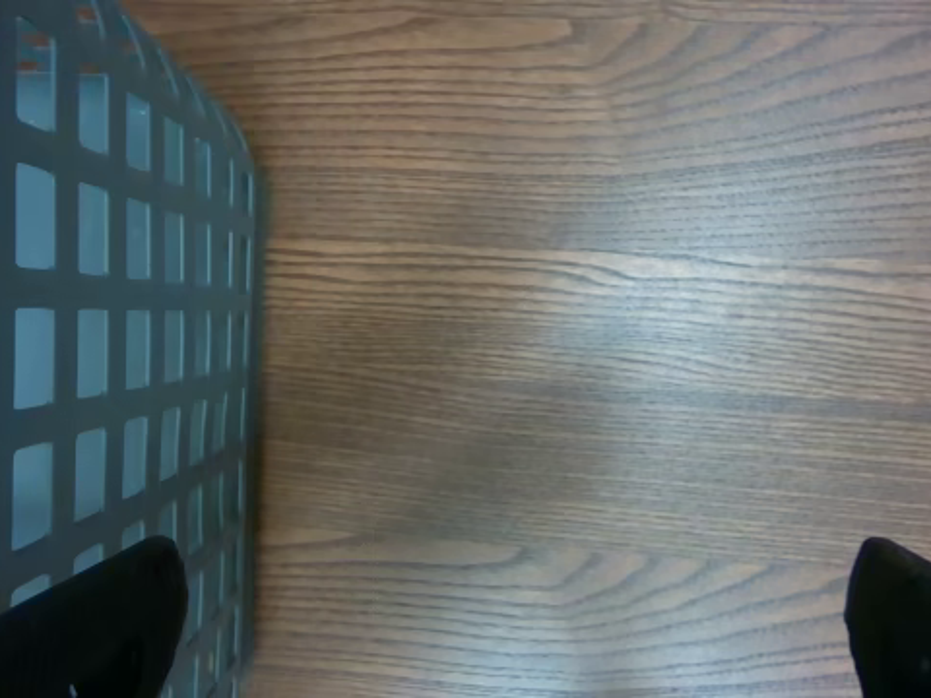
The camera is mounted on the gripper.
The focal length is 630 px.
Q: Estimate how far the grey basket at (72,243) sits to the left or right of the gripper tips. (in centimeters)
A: left by 13.3 cm
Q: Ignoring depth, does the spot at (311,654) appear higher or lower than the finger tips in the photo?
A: lower
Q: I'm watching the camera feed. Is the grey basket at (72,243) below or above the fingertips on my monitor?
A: above
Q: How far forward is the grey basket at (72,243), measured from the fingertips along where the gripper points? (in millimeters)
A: 116 mm
